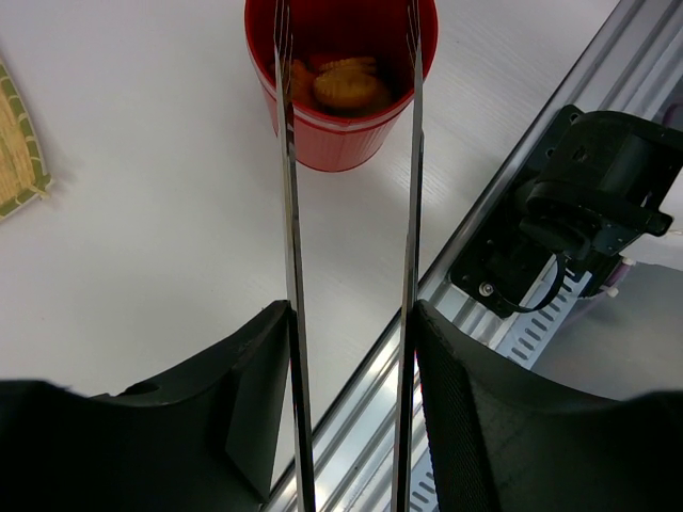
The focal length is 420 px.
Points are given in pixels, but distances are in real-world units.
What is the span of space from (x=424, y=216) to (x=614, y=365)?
239mm

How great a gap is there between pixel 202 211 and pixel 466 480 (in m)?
0.332

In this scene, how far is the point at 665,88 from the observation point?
0.396 meters

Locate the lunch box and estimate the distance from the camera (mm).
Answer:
[336,140], 259 mm

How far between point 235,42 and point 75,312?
10.78 inches

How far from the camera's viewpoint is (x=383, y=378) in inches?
14.98

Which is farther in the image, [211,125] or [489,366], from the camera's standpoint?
[211,125]

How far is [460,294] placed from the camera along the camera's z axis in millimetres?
385

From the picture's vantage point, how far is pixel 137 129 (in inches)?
14.11

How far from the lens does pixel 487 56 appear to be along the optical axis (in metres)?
0.382

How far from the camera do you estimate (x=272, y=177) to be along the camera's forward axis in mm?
369

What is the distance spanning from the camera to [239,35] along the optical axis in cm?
36.3

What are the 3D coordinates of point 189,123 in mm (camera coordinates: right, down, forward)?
(-137, -116, 362)

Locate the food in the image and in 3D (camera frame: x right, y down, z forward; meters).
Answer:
(347, 86), at (0.000, -0.126, 0.308)

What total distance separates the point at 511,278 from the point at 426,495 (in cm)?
21.7

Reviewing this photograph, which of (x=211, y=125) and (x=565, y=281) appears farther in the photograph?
(x=565, y=281)

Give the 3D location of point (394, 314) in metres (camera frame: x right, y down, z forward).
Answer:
(0.043, 0.053, 0.382)

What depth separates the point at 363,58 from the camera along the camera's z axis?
1.070 ft
